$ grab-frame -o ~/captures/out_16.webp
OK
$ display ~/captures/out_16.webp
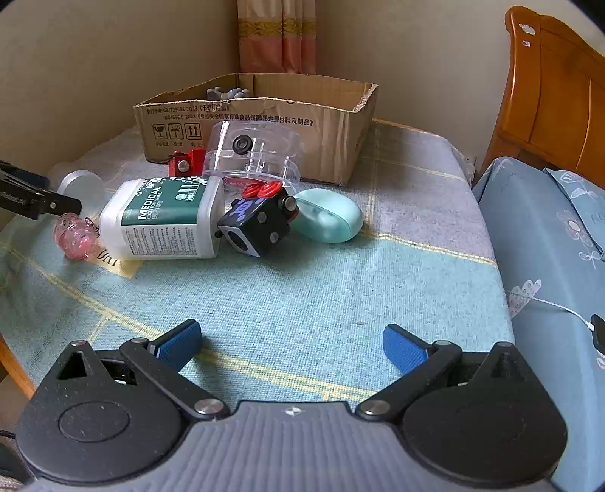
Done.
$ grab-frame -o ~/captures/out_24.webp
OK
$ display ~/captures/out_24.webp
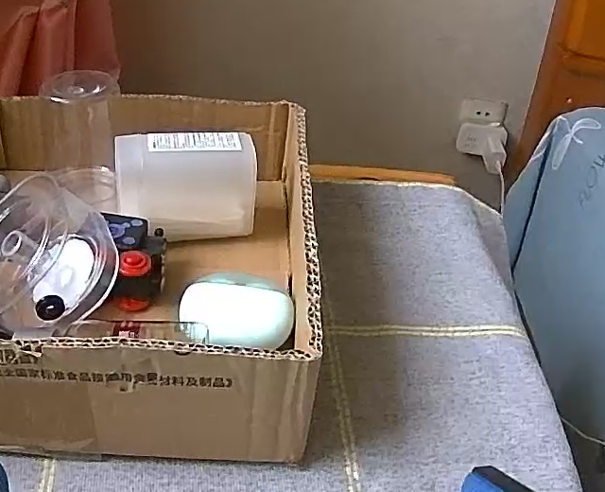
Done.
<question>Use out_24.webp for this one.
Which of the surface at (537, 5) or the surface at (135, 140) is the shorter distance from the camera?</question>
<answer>surface at (135, 140)</answer>
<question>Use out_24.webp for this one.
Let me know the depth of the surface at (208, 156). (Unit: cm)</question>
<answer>40.2</answer>
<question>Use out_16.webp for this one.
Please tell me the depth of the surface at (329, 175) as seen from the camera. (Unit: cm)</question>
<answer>24.9</answer>
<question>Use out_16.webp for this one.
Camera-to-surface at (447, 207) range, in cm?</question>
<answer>24.8</answer>
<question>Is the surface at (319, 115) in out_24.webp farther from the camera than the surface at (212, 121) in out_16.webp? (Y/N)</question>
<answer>Y</answer>
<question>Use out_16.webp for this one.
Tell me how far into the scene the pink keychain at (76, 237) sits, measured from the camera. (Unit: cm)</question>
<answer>17.6</answer>
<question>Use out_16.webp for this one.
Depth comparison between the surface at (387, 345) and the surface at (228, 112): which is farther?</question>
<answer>surface at (228, 112)</answer>
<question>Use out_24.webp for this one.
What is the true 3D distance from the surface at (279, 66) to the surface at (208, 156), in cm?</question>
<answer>80.2</answer>
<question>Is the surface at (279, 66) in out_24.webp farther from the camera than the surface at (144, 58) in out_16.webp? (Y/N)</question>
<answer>Y</answer>
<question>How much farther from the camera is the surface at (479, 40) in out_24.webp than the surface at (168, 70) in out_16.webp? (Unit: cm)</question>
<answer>64.0</answer>
